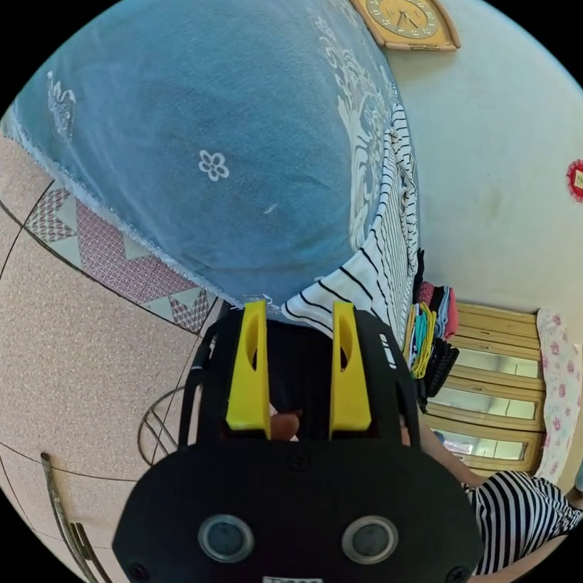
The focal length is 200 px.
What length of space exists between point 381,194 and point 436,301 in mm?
1563

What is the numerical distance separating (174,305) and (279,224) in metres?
0.550

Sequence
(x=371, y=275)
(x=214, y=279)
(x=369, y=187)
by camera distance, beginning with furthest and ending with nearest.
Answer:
(x=214, y=279), (x=371, y=275), (x=369, y=187)

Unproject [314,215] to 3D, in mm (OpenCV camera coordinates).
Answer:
(16, -55, 138)

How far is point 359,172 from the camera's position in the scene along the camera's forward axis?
15.3 centimetres

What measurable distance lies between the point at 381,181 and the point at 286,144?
0.208 meters

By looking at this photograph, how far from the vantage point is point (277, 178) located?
11.4 centimetres

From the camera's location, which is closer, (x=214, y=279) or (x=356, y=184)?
(x=356, y=184)

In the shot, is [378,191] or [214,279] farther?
[214,279]

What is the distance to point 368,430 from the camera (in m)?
0.056

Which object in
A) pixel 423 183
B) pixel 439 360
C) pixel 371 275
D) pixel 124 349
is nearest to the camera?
pixel 371 275

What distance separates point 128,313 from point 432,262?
194.5 cm

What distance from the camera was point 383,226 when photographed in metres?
0.221

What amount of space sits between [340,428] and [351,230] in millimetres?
149

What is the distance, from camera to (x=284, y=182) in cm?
11.7

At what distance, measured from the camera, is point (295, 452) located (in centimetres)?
4.5

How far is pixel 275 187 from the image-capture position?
11.9 cm

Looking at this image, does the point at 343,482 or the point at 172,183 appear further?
the point at 172,183

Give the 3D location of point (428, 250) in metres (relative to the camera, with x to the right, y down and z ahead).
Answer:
(1.082, -0.346, 1.349)

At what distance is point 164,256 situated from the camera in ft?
0.993

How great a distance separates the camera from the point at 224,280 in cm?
30.5

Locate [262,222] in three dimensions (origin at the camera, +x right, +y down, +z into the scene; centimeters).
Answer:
(-2.2, -5.2, 14.7)

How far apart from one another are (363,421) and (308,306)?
0.539ft
